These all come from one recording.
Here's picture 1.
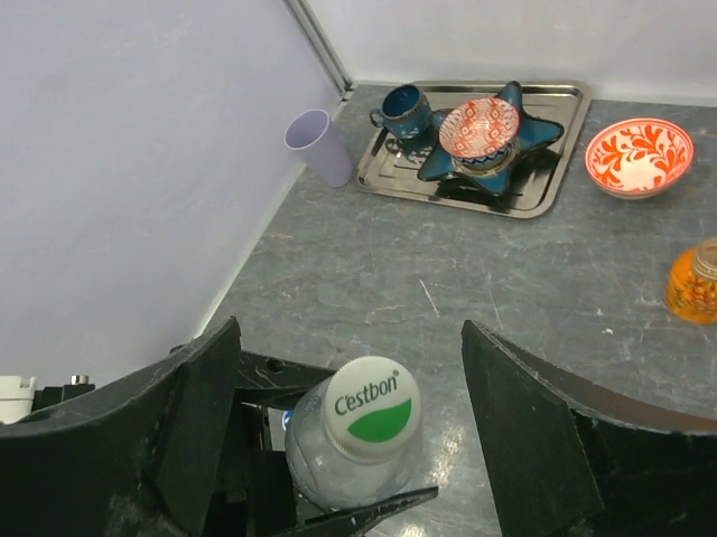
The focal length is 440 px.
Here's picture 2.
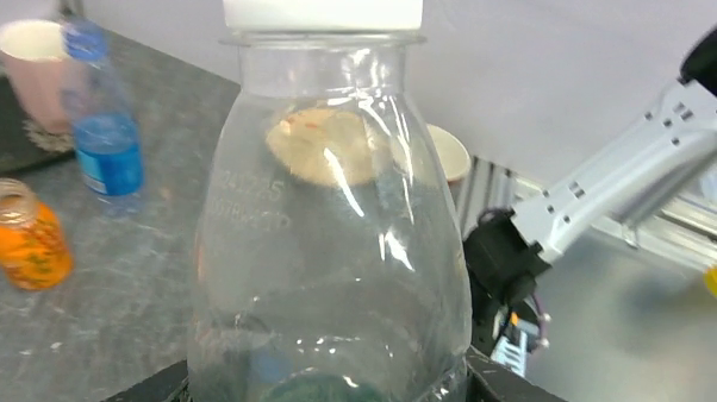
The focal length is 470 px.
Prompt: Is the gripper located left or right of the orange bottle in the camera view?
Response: Right

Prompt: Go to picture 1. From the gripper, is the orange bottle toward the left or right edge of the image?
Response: Right

